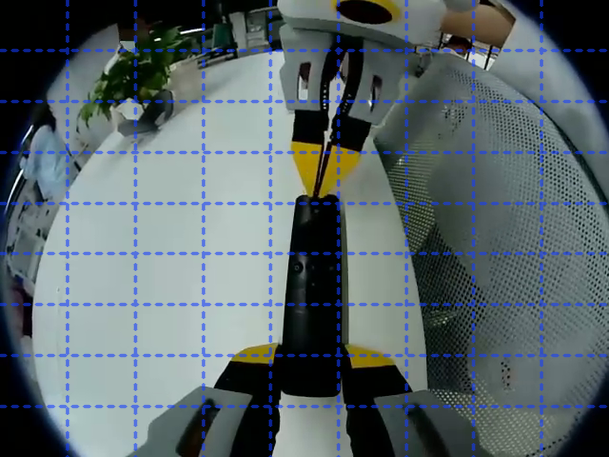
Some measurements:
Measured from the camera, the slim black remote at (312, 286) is 129 millimeters away.
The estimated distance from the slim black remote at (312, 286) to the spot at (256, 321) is 53 millimeters.
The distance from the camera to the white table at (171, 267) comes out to 158 millimeters.
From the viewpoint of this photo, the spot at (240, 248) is 166 millimeters away.
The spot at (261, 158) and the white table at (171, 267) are 158 millimeters apart.
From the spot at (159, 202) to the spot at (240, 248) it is 150 millimeters.
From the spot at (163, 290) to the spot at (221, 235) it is 81 millimeters.
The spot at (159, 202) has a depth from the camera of 198 millimeters.
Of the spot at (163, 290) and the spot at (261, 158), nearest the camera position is the spot at (163, 290).
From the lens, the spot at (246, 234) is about 173 millimeters away.
